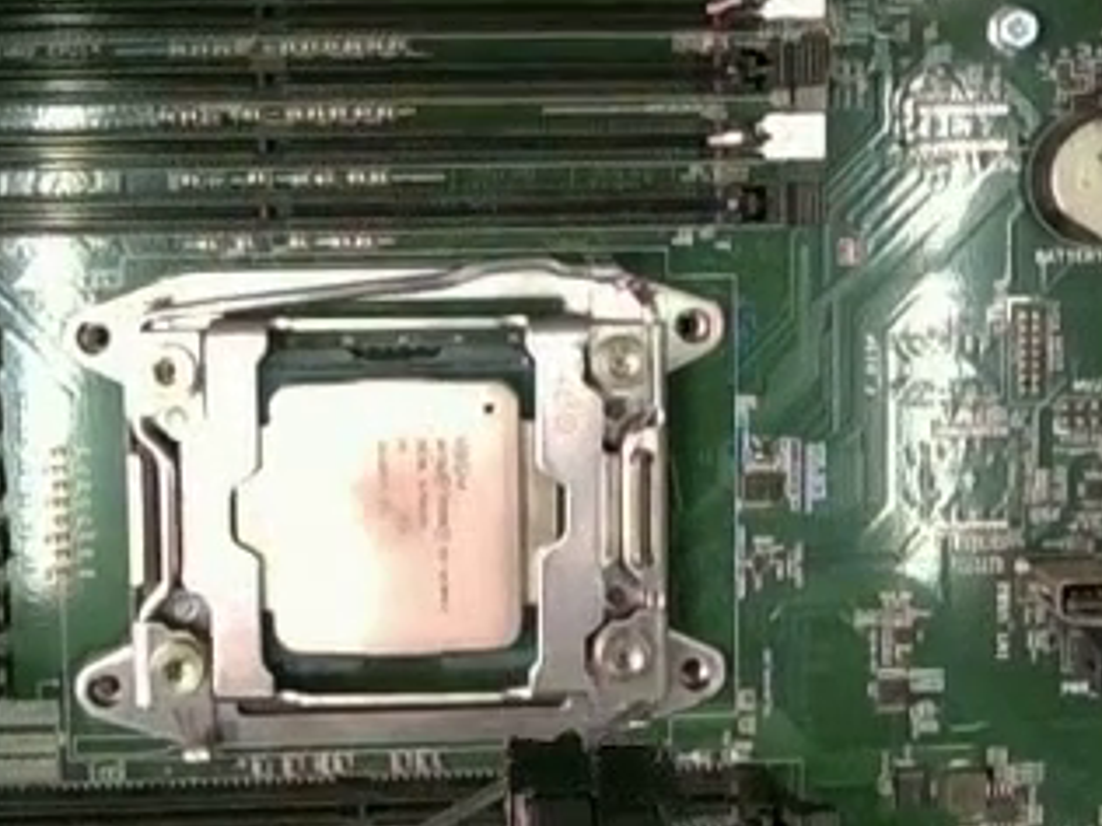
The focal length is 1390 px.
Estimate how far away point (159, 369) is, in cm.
21.2
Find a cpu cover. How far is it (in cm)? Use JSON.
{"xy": [589, 477], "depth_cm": 21.4}
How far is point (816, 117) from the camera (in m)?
0.203
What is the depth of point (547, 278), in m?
0.217
